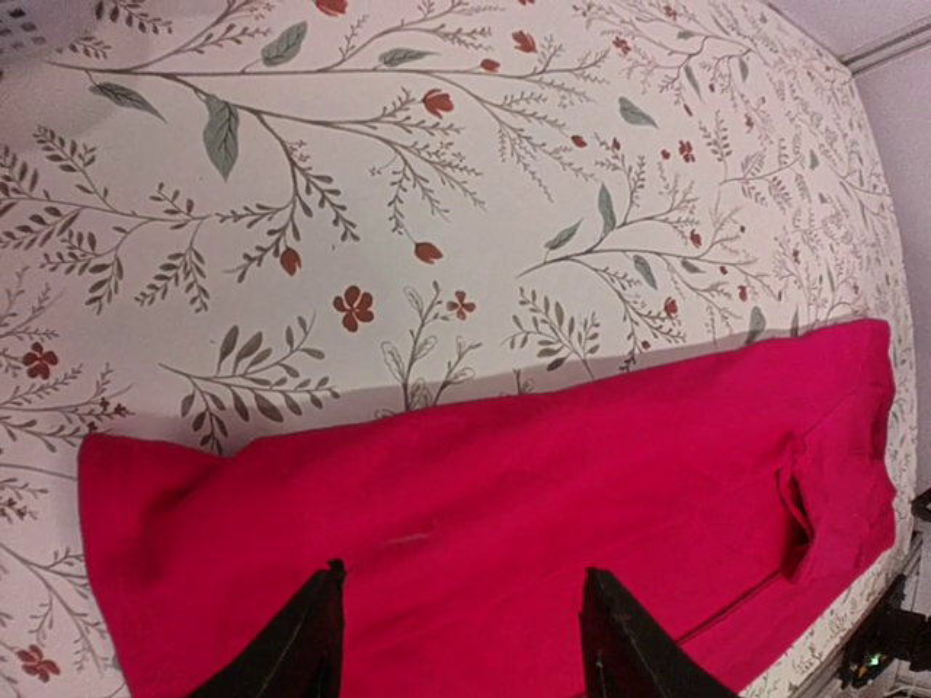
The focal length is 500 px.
Do I correct left or right to get aligned with the red cloth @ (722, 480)?
right
Along the gripper's axis, how far is the red cloth ahead of the jaws, in cm? Just the number.
13.3
